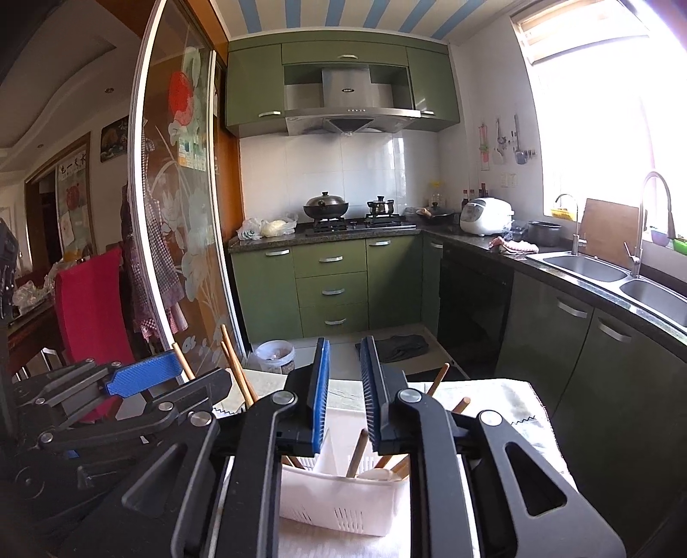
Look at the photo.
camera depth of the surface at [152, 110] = 0.63 m
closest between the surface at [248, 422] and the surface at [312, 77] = the surface at [248, 422]
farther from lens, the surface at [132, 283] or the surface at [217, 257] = the surface at [217, 257]
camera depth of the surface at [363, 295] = 1.81 m
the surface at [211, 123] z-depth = 1.24 m
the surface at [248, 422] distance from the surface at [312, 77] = 2.30 m
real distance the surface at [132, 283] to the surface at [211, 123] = 1.02 m
